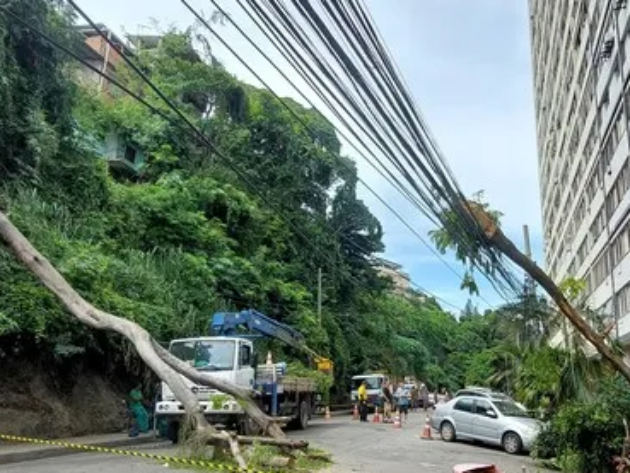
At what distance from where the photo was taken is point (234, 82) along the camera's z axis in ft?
117

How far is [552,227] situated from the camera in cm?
5928

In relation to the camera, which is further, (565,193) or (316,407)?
(565,193)

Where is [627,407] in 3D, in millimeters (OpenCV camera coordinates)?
(4219, 2310, 8052)

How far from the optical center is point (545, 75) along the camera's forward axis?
55.0 meters

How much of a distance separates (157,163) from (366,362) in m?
20.5

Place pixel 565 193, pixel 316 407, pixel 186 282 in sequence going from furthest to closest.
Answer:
pixel 565 193 > pixel 316 407 > pixel 186 282

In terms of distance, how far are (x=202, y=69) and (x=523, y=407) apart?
2540 centimetres

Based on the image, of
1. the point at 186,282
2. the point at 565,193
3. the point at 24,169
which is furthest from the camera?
the point at 565,193

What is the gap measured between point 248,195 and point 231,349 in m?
14.8

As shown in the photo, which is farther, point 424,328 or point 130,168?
point 424,328

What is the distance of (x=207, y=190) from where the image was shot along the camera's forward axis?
1078 inches

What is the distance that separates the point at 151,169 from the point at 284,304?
909cm

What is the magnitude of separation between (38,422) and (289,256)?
20.7 metres

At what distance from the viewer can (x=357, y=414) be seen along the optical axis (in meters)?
29.1

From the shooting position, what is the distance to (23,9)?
19731mm

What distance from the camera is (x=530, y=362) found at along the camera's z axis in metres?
16.6

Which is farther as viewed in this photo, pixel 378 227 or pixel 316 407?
pixel 378 227

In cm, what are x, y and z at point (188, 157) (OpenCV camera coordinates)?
(-608, -374, 3091)

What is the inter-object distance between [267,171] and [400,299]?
42159 millimetres

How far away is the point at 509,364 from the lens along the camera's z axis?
1538 inches

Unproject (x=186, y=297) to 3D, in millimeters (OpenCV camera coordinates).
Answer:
(-4446, 2205, 21933)

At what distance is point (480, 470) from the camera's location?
407 cm
